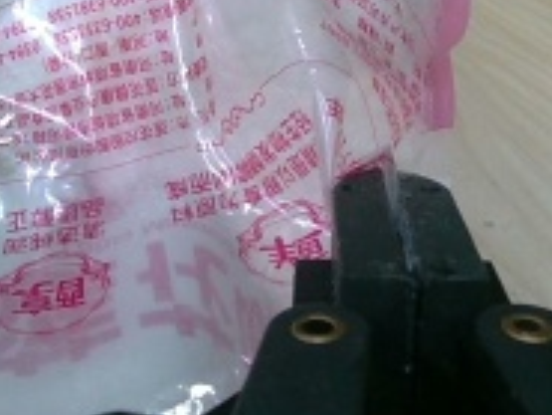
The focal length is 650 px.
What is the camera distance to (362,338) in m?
0.071

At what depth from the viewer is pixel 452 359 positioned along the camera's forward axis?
0.260 ft

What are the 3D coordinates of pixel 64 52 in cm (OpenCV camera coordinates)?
(-6.0, -4.4, 18.9)

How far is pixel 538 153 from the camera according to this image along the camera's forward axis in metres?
0.278

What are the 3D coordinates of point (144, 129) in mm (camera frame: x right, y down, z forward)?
(-36, -22, 185)

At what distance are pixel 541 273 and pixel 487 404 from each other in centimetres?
19.9

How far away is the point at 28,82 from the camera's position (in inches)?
7.49

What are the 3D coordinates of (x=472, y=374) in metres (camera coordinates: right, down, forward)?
(0.022, 0.019, 0.072)

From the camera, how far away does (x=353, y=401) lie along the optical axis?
0.062 meters

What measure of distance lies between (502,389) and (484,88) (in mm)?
265

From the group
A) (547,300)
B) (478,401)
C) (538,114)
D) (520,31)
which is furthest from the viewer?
(520,31)

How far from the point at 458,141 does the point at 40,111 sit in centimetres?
18.2

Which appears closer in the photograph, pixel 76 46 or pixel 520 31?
pixel 76 46

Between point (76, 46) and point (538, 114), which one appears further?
point (538, 114)

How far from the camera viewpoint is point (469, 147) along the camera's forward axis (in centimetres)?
28.9

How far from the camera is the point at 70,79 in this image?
18.8 cm

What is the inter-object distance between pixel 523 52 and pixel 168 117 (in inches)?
8.04

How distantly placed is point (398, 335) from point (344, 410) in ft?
0.074

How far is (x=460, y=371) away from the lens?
7.7 centimetres

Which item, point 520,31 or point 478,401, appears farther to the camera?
point 520,31

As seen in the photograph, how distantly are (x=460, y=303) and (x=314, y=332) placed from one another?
0.019m

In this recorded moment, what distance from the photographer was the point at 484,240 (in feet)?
0.865

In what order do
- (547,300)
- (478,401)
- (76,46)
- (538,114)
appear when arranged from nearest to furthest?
(478,401) → (76,46) → (547,300) → (538,114)
